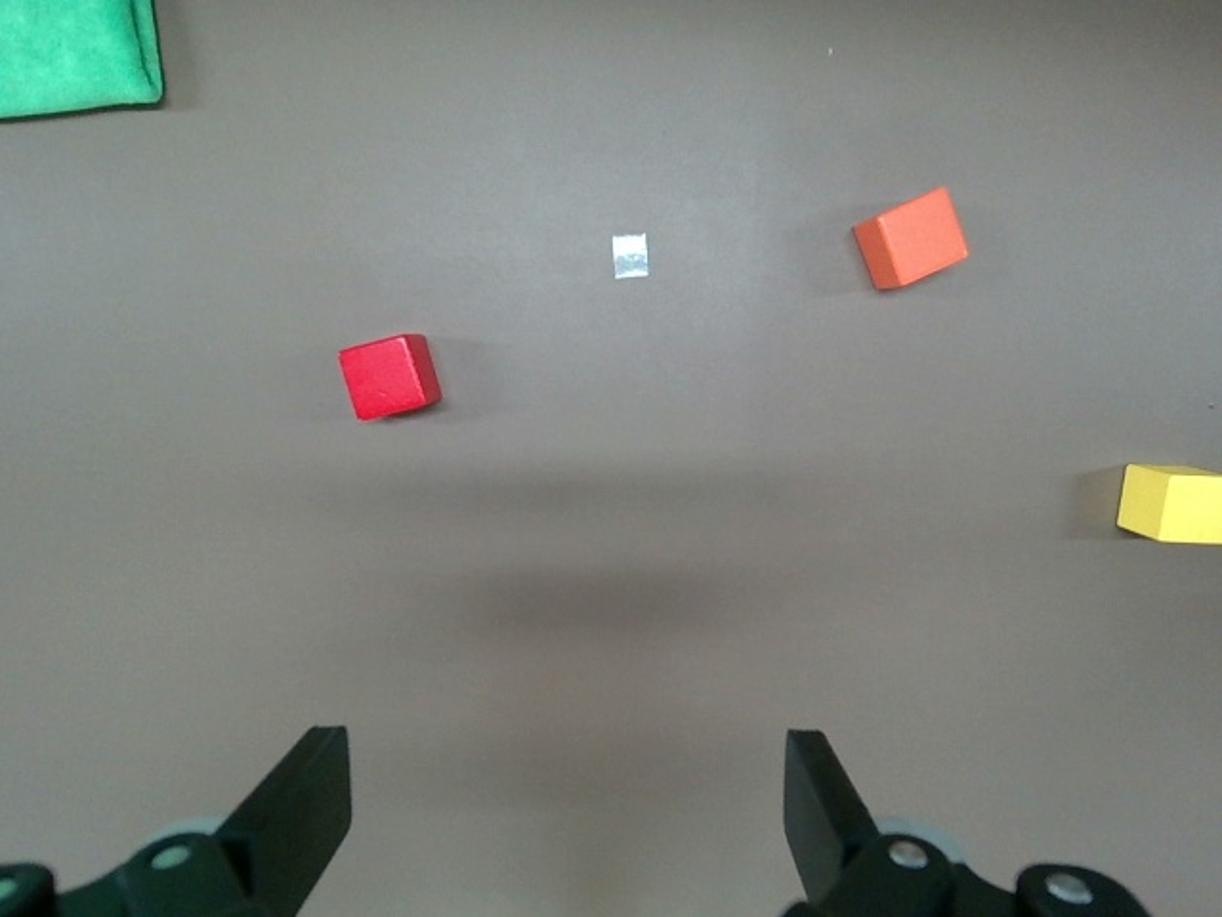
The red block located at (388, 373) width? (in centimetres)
approx. 5.9 centimetres
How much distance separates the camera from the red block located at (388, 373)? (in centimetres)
approx. 49.5 centimetres
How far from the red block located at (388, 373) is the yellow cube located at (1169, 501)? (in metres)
approx. 0.554 metres
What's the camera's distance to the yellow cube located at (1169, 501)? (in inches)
approx. 20.6 inches
